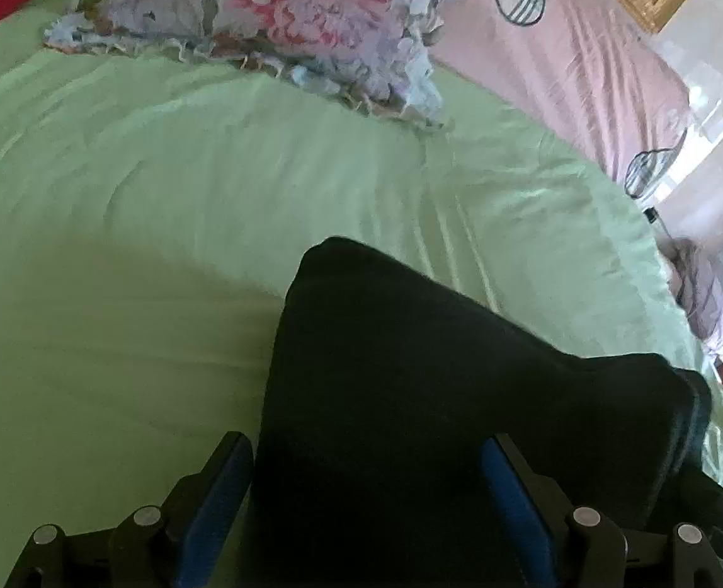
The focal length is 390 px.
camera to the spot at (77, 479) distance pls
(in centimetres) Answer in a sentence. The spot at (77, 479) sits about 10.1 cm away.
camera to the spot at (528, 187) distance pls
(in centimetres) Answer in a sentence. The spot at (528, 187) sits about 45.9 cm away.
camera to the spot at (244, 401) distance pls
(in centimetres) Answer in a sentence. The spot at (244, 401) sits about 16.0 cm away.
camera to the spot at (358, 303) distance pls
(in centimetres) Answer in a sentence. The spot at (358, 303) sits about 14.2 cm away.
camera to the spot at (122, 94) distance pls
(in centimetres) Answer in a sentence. The spot at (122, 94) sits about 23.5 cm away.
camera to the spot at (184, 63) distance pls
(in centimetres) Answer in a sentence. The spot at (184, 63) sits about 29.6 cm away.
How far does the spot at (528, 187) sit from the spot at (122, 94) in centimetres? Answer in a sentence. I get 46.0 cm.
